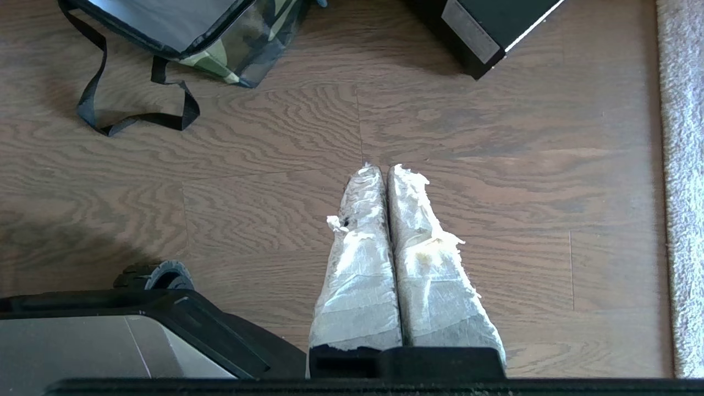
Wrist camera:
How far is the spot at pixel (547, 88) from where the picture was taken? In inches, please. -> about 21.2in
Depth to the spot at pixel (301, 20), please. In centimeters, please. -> about 55.1cm
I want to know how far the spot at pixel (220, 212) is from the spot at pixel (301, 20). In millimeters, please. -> about 336mm
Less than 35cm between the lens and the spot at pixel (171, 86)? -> no
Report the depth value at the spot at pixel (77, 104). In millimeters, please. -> about 576mm
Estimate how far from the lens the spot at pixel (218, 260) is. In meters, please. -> about 0.590m
